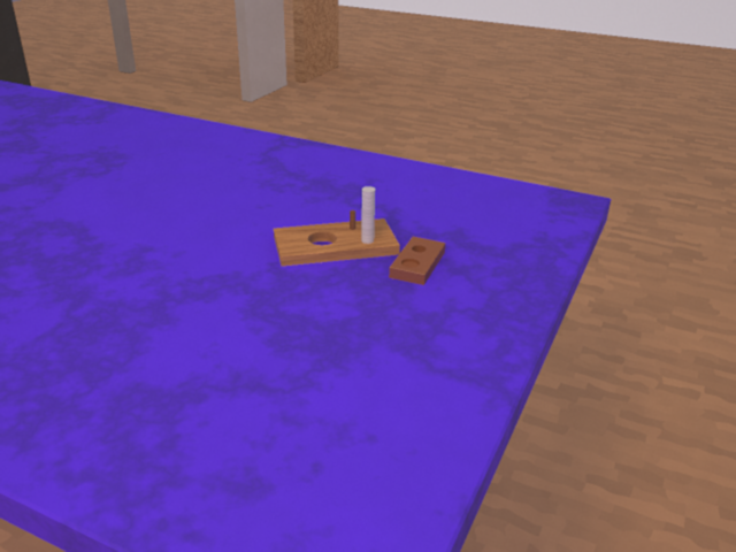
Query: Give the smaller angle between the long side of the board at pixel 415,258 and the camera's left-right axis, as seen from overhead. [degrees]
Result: 68
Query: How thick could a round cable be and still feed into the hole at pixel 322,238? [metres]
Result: 0.03
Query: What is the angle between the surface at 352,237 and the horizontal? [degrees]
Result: 0
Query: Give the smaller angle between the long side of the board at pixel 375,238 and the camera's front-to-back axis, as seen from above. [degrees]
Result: 76
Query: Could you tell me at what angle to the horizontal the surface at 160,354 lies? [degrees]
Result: 0
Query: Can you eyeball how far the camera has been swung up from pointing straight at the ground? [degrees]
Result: 59
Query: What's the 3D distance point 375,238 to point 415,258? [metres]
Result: 0.05
